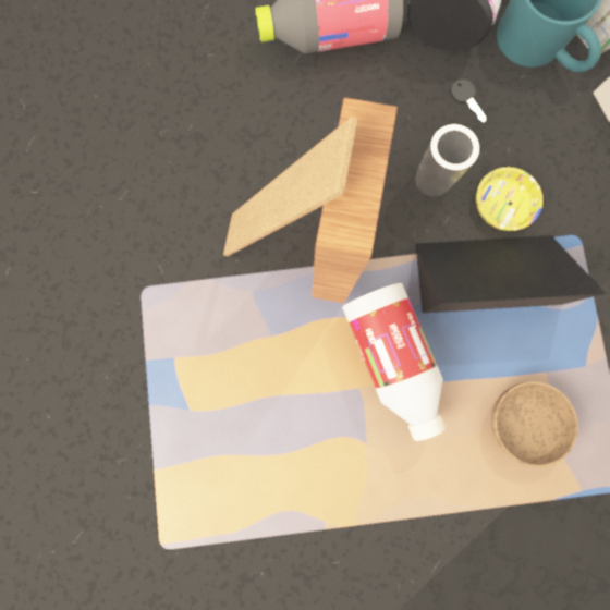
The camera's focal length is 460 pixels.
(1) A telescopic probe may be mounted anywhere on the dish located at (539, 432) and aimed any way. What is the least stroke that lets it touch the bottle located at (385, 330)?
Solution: 4.9 centimetres.
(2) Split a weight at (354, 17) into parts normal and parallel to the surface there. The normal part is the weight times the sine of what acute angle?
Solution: 37 deg.
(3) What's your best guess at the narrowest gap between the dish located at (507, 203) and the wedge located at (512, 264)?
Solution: 0.8 centimetres.
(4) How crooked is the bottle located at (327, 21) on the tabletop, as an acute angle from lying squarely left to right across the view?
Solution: 10 deg.
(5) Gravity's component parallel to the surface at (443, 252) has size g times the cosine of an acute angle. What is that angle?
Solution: 46 deg.
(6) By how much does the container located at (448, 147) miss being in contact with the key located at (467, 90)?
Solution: 6.4 centimetres.
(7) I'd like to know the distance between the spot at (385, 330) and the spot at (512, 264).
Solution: 14.3 centimetres.
